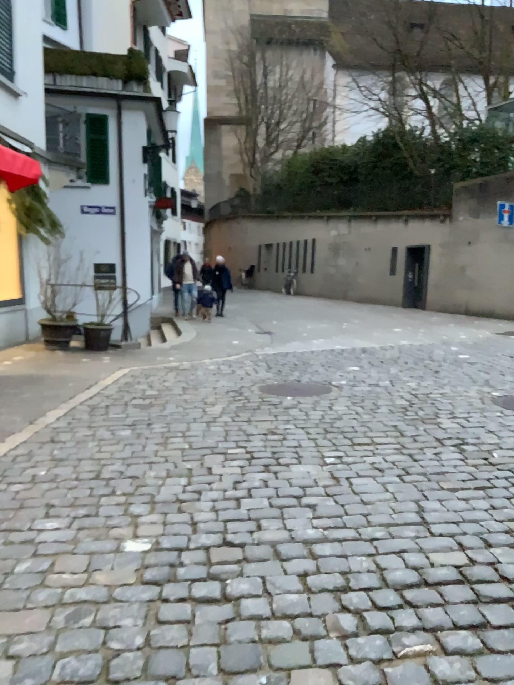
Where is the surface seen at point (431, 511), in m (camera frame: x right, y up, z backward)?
(0.89, -0.90, -2.92)

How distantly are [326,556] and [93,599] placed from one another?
974 mm

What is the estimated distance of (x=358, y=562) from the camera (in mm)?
2439

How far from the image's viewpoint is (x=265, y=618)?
6.80 feet

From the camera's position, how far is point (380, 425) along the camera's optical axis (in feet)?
14.6

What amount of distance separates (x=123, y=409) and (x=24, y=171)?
2.20m

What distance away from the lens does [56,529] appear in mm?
2732

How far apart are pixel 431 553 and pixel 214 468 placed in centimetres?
148

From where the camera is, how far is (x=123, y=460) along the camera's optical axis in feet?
12.1

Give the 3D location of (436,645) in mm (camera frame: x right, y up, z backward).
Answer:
(608, -1044, -1931)

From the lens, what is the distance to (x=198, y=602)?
7.12 ft

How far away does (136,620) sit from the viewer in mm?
2062

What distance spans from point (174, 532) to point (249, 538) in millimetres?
359

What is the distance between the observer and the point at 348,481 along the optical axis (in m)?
3.34

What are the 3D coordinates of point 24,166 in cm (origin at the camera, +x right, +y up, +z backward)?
(-141, 103, -348)

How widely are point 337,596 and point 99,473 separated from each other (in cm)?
179

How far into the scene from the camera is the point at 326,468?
11.7 feet
